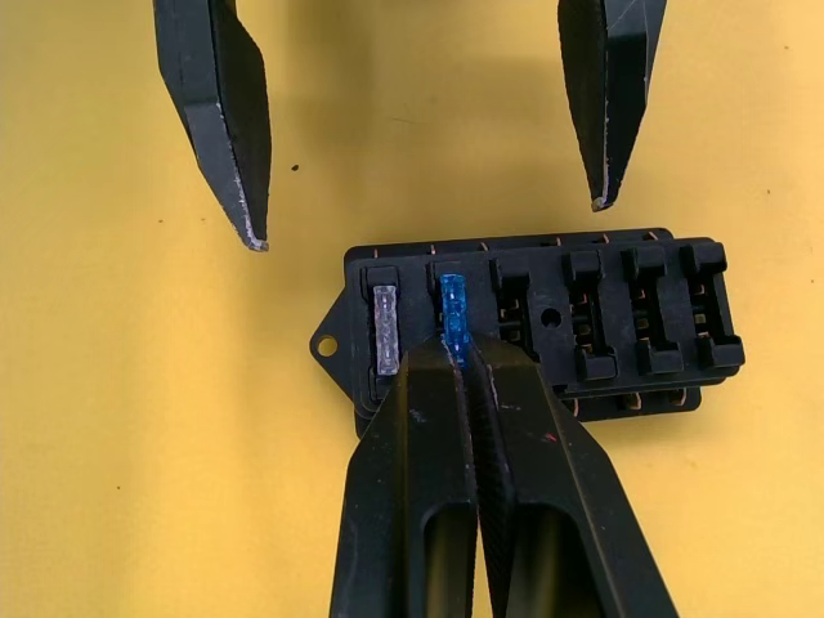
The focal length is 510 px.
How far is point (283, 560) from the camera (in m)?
0.127
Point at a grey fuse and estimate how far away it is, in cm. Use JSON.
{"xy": [386, 328], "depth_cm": 10.9}
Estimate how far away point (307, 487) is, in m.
0.130
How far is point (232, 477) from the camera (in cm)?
12.9
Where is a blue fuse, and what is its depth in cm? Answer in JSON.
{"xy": [451, 299], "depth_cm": 10.5}
